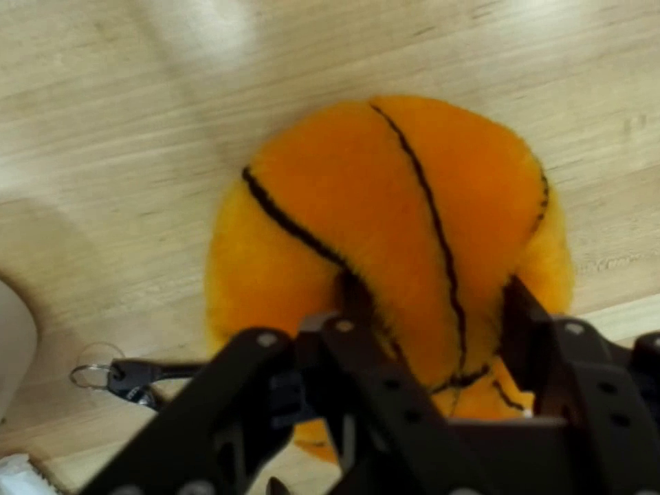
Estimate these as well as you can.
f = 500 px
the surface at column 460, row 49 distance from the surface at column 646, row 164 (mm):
108
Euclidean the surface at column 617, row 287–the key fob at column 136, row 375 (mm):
252
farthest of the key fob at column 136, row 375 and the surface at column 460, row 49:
key fob at column 136, row 375
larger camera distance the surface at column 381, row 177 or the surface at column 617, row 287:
surface at column 617, row 287
